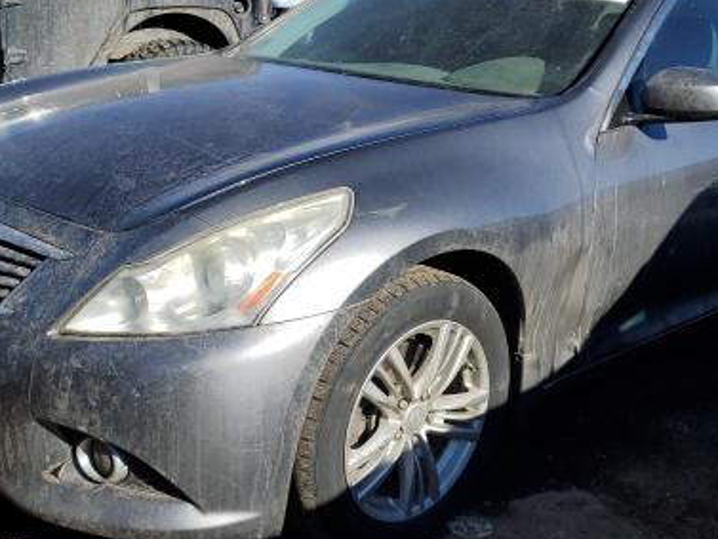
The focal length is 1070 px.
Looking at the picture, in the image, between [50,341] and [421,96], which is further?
[421,96]

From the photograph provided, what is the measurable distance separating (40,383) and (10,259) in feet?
1.07

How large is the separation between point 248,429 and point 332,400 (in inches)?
9.3

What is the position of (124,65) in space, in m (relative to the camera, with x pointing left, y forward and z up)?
(0.85, 3.93, 0.74)

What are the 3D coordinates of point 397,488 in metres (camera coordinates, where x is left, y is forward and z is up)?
(-0.10, 2.88, -0.59)

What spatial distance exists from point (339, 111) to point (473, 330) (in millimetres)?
728

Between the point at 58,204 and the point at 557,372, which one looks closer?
the point at 58,204

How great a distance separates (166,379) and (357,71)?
1597mm

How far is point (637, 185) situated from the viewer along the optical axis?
3278mm

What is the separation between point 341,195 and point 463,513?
43.4 inches

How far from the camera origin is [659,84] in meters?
3.22

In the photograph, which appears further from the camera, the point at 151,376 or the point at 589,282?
the point at 589,282

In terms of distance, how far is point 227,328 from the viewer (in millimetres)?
2329

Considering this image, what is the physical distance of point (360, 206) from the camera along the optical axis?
2549 mm

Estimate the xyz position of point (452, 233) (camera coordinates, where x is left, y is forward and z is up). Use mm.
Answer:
(-236, 2691, 91)

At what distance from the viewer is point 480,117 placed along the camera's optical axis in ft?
9.84

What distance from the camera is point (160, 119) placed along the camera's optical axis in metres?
2.98

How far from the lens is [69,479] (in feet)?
7.91

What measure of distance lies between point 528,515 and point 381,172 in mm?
1152

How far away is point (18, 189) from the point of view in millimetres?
2642

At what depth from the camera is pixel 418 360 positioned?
284 cm
